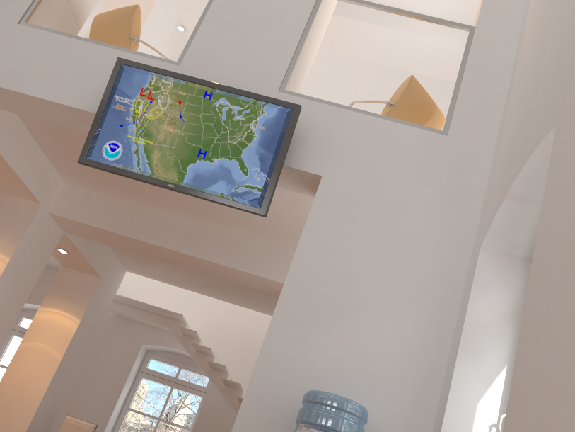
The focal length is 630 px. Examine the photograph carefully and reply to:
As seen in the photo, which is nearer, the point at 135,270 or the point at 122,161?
the point at 122,161

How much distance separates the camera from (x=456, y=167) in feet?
14.5

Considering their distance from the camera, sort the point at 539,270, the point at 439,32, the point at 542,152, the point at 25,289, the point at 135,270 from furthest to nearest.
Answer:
the point at 135,270
the point at 25,289
the point at 439,32
the point at 542,152
the point at 539,270

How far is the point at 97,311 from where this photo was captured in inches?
359

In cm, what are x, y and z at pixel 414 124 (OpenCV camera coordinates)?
(94, -67, 460)

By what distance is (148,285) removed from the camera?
35.8 ft

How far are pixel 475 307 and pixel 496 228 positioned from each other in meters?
0.48

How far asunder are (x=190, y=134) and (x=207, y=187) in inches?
16.0

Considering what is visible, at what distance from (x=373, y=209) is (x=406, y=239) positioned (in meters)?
0.31

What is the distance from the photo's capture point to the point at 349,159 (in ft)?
14.7

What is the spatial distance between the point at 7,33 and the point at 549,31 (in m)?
4.04

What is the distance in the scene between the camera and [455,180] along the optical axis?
4367 mm

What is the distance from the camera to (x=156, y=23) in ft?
16.8

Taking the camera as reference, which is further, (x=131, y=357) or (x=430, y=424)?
(x=131, y=357)

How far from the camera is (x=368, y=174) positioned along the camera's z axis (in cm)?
441

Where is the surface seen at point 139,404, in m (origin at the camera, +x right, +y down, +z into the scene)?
(-2.82, 3.61, 12.07)

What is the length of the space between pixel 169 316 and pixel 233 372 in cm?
144

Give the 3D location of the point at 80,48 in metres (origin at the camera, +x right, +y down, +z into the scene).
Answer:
(-1.61, -1.31, 4.99)

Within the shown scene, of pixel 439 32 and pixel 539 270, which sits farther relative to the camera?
pixel 439 32

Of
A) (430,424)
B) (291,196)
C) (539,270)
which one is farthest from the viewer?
(291,196)

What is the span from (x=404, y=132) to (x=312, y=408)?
7.13 feet

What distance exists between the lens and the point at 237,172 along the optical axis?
14.1 feet

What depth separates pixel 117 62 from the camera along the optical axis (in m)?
4.57
